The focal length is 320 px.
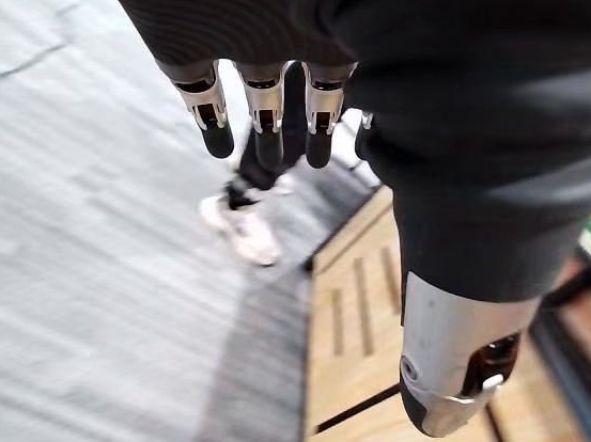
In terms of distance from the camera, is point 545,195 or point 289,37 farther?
point 289,37

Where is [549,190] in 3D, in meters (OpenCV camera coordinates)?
(0.045, -0.005, 0.056)

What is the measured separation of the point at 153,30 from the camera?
8.4cm

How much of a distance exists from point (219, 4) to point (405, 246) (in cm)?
7.0

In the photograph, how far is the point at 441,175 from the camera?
0.06 m

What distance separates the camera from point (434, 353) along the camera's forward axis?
9.4 cm

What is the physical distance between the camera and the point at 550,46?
4.3 cm

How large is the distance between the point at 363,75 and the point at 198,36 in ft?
0.15

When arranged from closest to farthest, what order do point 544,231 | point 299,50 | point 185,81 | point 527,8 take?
point 527,8 → point 544,231 → point 299,50 → point 185,81

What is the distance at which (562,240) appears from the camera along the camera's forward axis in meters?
0.07

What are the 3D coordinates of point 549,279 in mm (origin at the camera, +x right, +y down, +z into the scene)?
(58, 13, 72)

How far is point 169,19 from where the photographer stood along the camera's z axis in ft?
0.26

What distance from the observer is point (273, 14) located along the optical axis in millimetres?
75

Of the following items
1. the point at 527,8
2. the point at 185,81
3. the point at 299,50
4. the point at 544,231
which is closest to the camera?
the point at 527,8

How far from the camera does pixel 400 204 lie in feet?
0.24

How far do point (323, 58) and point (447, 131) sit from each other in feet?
0.18

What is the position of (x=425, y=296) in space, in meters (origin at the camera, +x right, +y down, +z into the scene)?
(0.034, 0.020, 0.083)

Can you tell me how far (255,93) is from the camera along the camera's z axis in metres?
0.15

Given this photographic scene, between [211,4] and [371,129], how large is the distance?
0.04m

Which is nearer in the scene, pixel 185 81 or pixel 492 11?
pixel 492 11

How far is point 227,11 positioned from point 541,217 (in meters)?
0.08

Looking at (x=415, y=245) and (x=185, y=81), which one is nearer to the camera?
(x=415, y=245)

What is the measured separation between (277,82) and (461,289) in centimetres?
11.3
